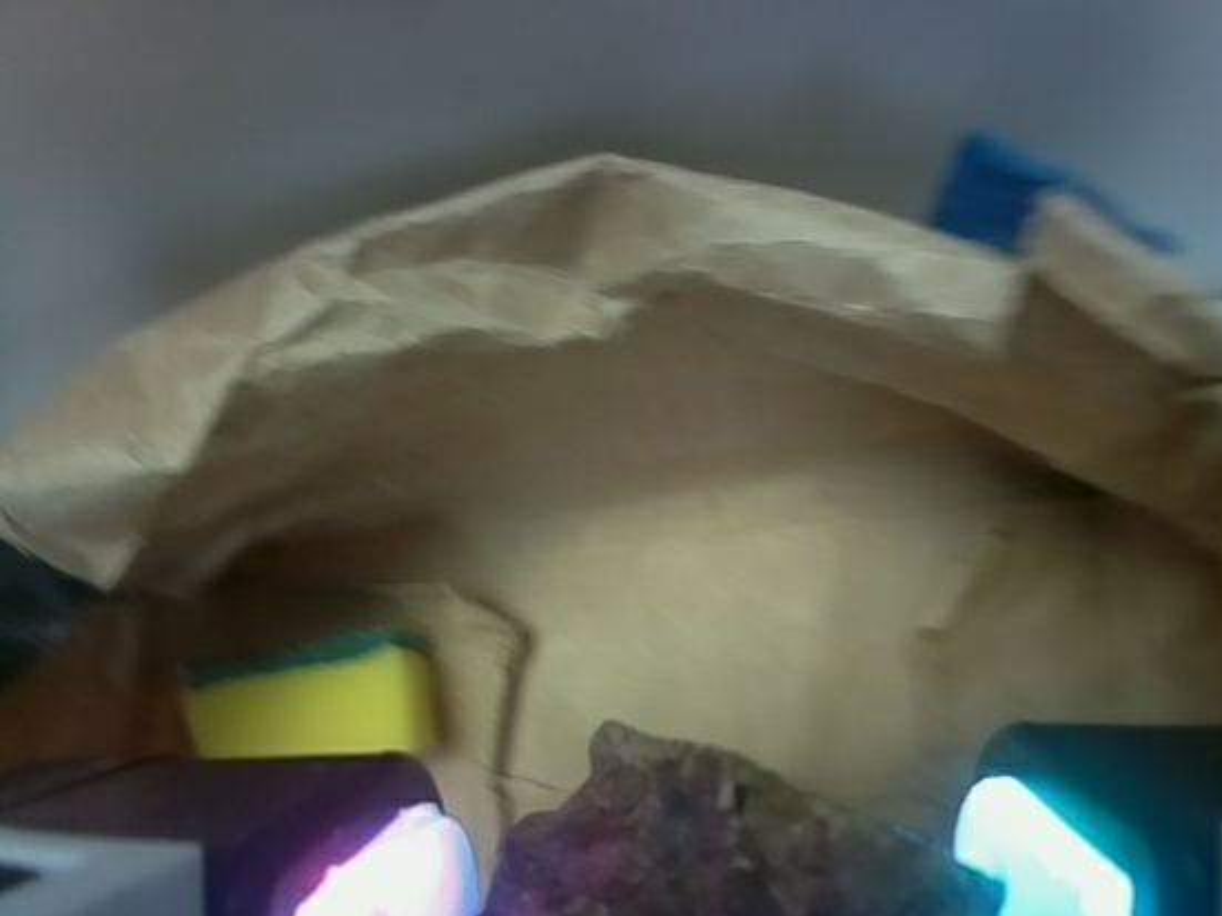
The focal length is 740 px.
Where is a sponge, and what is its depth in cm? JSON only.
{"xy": [347, 693], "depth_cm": 16.1}
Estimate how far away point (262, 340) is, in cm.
9.5
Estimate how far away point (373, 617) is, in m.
0.19
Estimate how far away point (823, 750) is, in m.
0.17
